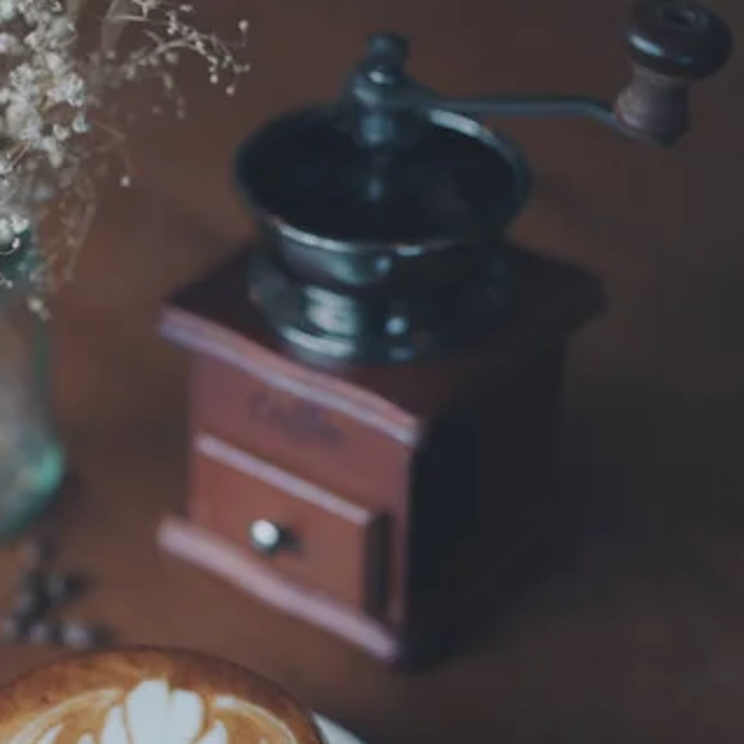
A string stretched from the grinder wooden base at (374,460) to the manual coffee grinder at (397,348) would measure 33 millimeters.
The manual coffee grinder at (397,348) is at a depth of 811 millimeters.
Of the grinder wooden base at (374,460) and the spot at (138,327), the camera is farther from the spot at (138,327).
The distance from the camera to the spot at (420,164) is 837 millimeters.
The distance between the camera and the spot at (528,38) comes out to 1121 millimeters.
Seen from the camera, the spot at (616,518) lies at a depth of 884 millimeters.
